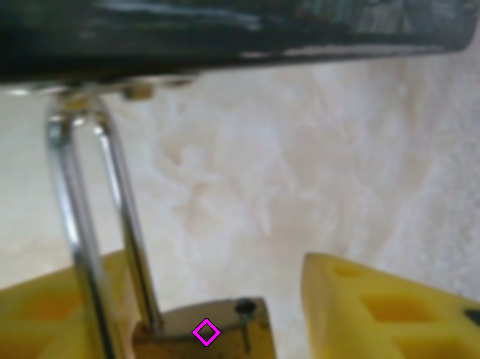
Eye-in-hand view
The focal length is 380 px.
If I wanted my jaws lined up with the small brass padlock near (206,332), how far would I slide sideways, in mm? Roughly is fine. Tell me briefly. Just about 3 millimeters to the left.
